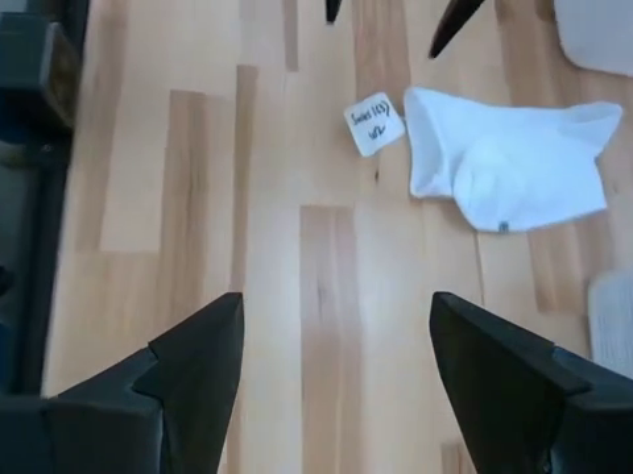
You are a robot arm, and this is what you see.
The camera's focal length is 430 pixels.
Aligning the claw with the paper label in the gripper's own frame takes 1.9 inches to the right and 0.9 inches up.
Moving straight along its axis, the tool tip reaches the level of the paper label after 8.9 inches.
